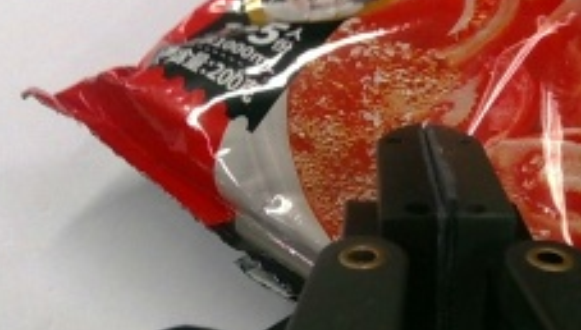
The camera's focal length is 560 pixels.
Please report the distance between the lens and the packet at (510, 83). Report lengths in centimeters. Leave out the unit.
10.5
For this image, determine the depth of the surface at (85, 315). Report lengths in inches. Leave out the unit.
5.4
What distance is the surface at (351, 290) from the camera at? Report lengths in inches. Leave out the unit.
2.6
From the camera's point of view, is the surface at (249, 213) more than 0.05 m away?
yes
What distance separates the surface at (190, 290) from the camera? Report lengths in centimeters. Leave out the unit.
13.8
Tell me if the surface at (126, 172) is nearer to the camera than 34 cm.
yes
